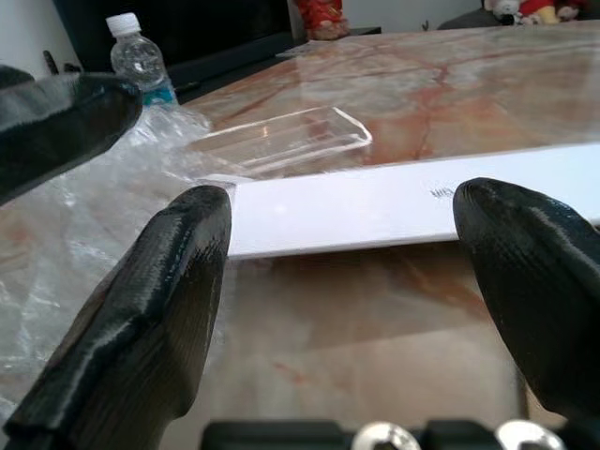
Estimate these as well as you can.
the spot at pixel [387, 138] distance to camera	341 millimetres
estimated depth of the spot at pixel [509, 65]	476 millimetres
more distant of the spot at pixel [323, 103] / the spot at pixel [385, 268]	The spot at pixel [323, 103]
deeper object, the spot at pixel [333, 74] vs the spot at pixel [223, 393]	The spot at pixel [333, 74]
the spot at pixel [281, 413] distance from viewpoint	144 millimetres
